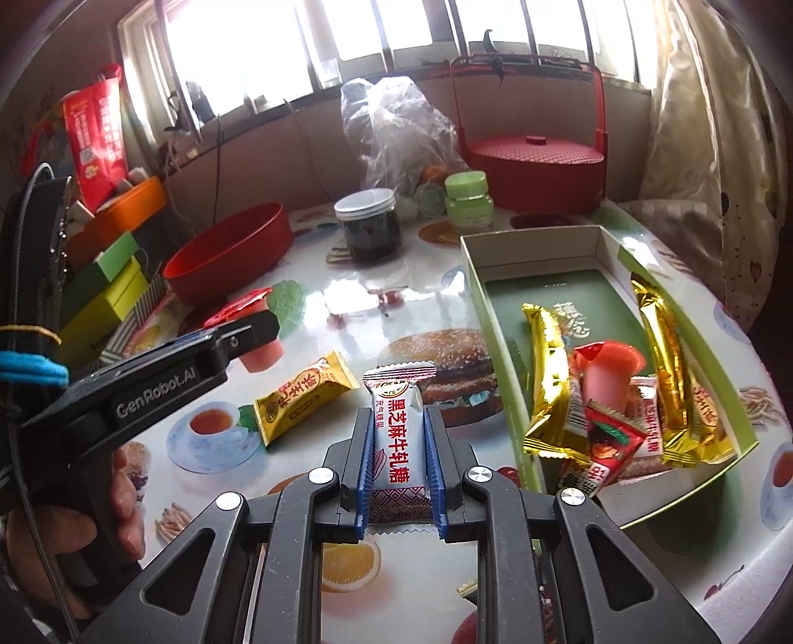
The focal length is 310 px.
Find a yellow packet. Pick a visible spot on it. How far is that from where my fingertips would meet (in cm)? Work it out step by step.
Where the fingertips would meet: at (398, 420), depth ≈ 12.9 cm
Yellow packet: at (323, 381), depth ≈ 19.4 cm
Ahead = object depth - fingertip depth = 19.4 - 12.9 = 6.5 cm
Right of the fingertips ≈ -4.8 cm
Down from the fingertips ≈ -0.8 cm
Distance = √(ahead² + right² + down²) = √(6.5² + (-4.8)² + (-0.8)²) = 8.1 cm
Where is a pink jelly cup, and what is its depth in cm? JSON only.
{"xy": [607, 365], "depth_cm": 13.5}
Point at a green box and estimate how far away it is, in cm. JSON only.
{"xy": [543, 267], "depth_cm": 25.8}
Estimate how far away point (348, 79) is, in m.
0.417
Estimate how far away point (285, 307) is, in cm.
30.1
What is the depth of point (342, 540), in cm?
6.2
